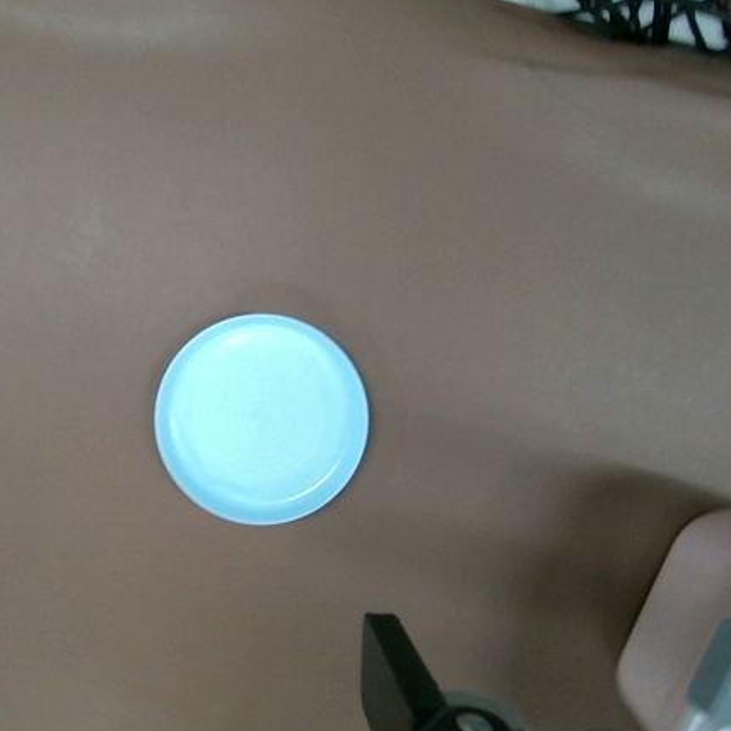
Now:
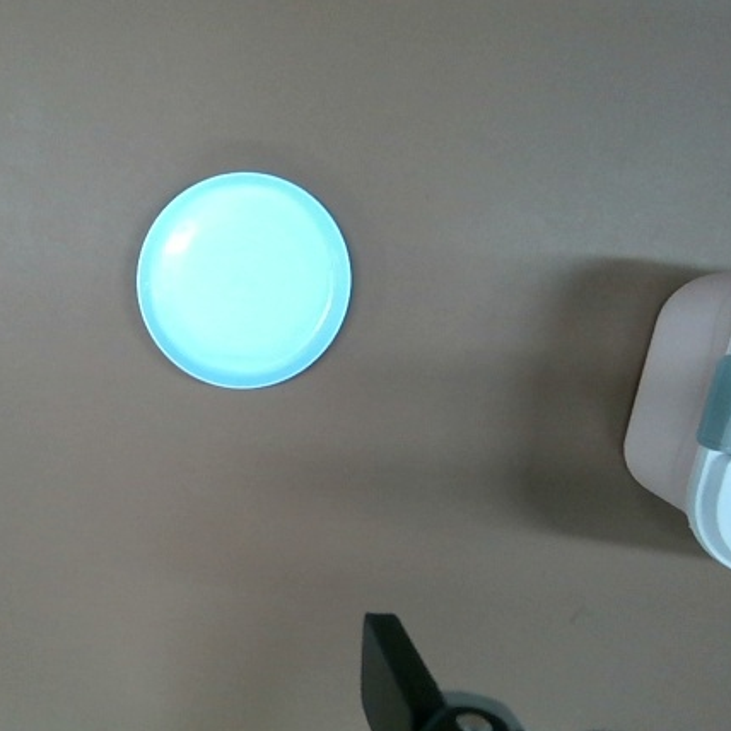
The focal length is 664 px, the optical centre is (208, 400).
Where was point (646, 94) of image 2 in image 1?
[695, 316]
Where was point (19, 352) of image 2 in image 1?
[34, 439]
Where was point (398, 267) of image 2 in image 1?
[417, 433]
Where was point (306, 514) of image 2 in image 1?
[280, 656]
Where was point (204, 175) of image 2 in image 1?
[243, 309]
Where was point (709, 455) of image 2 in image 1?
[698, 715]
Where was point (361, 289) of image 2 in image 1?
[375, 447]
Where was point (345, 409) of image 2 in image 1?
[339, 561]
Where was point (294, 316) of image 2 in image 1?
[305, 461]
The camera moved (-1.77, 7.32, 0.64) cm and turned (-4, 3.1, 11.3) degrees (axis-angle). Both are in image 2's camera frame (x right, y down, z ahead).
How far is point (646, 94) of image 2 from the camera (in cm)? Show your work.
Same point in image 1: (695, 316)
Lens distortion: small
Corrected for the turn = (695, 316) rotated by (4, -3.1, -11.3) degrees = (620, 184)
Parallax in y = 184 - 94 = 90 px
Pixels from centre = 184 - 400 = -216 px
Depth = (focal length · move down - pixels from centre · move ahead) / parallax = (664 · 7.32 - (-216) · 0.64) / 90 = (4860.48 - (-138.24)) / 90 = 4998.72 / 90 = 55.5 cm
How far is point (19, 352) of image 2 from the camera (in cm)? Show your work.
Same point in image 1: (34, 439)
Lens distortion: small
Corrected for the turn = (34, 439) rotated by (4, -3.1, -11.3) degrees = (3, 430)
Parallax in y = 430 - 352 = 78 px
Pixels from centre = 430 - 400 = 30 px
Depth = (focal length · move down - pixels from centre · move ahead) / parallax = (664 · 7.32 - 30 · 0.64) / 78 = (4860.48 - 19.2) / 78 = 4841.28 / 78 = 62.1 cm
